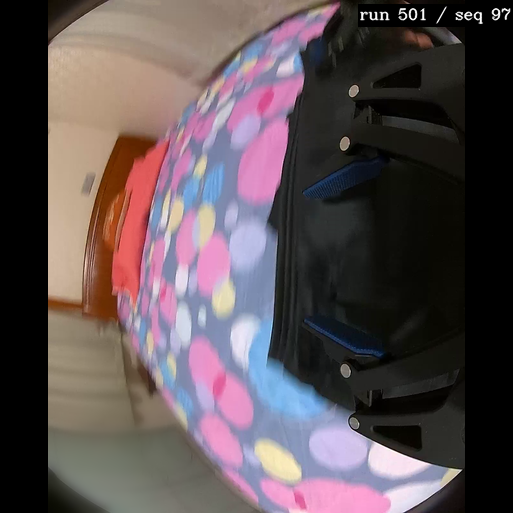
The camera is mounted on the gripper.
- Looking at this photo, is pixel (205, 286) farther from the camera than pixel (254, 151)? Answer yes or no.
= yes
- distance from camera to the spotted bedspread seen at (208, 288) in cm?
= 36.7
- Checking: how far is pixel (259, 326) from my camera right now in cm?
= 25.8
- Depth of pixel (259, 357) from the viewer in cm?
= 24.8
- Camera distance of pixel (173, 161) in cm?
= 72.4
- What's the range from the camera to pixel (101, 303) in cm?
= 108.2
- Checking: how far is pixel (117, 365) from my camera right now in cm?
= 110.5
